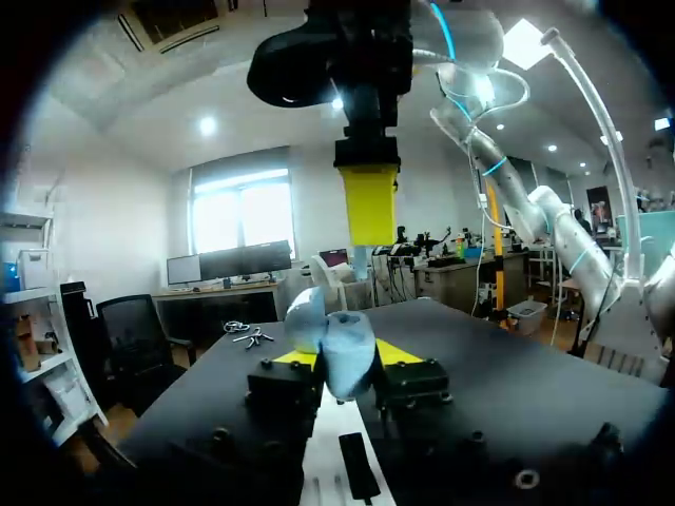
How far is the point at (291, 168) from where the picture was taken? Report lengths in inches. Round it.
roughly 107in
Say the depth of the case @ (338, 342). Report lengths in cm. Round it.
roughly 10cm
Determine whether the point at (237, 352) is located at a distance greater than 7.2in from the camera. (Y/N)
Y
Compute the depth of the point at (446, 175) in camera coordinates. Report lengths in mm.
roughly 2862mm
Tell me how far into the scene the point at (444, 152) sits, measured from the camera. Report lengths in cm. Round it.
roughly 285cm
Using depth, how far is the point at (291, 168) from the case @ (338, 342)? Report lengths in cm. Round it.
roughly 299cm
